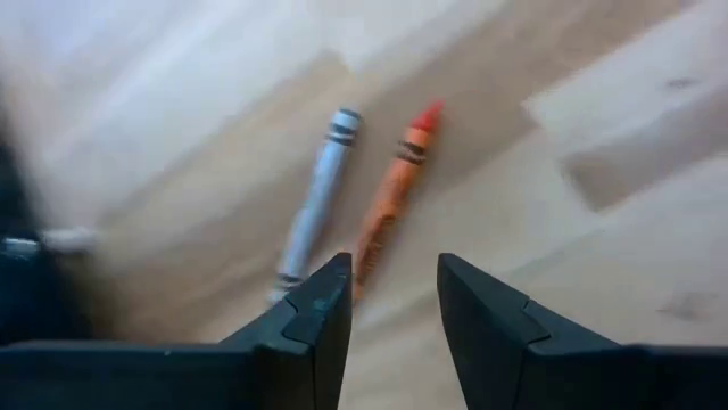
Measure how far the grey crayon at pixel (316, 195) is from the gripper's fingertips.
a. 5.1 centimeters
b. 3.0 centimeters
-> a
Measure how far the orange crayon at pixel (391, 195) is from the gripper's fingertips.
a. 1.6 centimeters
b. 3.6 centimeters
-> b
